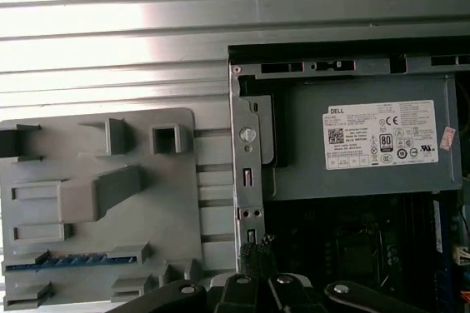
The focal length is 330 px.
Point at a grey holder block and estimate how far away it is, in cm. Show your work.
Position in the image: (84, 198)
Endpoints: (94, 176), (103, 215)
Size in the image = √((103 - 94)² + (215 - 176)²) = 40 px
Real size ≈ 3.0 cm
Depth = focal length · real size / size in the image = 330 · 3.0 / 40 = 24.8 cm
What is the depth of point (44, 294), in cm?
35.2
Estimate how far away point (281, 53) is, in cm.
20.9
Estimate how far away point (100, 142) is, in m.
0.367
